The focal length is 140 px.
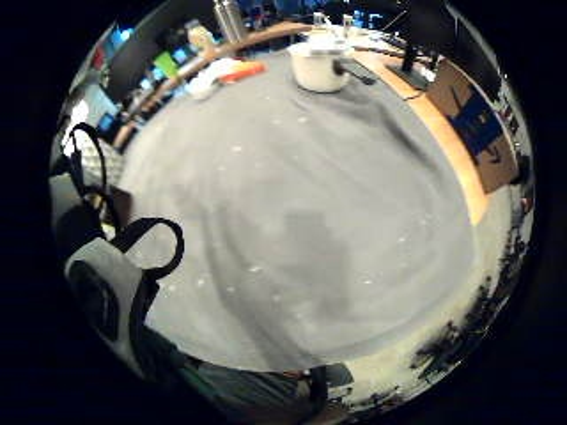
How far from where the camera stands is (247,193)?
176mm

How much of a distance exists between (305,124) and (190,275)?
284 mm

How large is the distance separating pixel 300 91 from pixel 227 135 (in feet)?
0.55

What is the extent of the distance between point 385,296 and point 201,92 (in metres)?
0.57

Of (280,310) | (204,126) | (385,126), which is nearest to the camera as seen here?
(280,310)

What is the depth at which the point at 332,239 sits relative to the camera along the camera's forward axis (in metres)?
0.14

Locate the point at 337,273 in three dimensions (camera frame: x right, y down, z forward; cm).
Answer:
(5.5, 8.5, 12.8)

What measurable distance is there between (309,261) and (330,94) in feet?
0.91

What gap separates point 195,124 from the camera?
0.27 m

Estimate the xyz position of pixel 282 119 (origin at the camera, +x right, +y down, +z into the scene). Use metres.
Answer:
(-0.006, -0.123, 0.210)

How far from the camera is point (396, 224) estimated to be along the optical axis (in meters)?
0.13

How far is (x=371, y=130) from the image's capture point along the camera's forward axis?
0.17 meters

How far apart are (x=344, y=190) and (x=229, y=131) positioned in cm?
21.6

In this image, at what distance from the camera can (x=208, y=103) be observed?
0.953 ft

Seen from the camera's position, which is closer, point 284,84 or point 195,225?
point 195,225

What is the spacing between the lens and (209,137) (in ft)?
0.76

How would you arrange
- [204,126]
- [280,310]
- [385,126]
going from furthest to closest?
[204,126] > [385,126] > [280,310]

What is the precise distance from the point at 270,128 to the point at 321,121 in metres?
0.08

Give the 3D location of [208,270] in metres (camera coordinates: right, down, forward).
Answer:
(-0.103, 0.102, 0.151)

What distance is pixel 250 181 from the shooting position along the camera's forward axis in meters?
0.18

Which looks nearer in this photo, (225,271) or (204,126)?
(225,271)

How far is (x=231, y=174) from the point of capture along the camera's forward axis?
19.1cm
